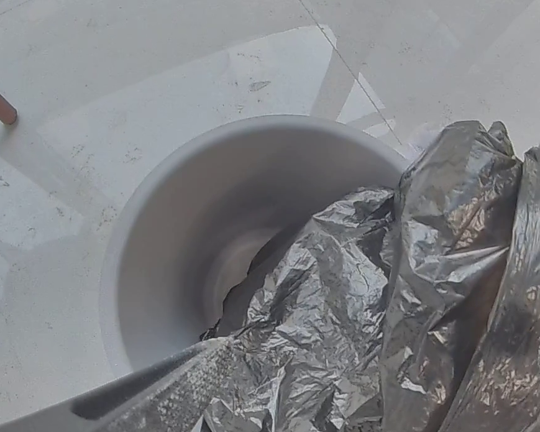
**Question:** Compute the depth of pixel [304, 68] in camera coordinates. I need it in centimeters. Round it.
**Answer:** 54 cm

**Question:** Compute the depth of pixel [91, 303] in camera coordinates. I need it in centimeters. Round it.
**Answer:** 41 cm

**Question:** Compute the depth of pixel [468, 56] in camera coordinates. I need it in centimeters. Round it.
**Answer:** 60 cm

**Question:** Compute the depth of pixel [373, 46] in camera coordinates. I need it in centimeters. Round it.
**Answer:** 57 cm

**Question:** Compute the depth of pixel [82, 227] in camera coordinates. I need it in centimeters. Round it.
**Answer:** 43 cm

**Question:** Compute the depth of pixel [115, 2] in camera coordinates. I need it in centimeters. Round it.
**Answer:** 55 cm

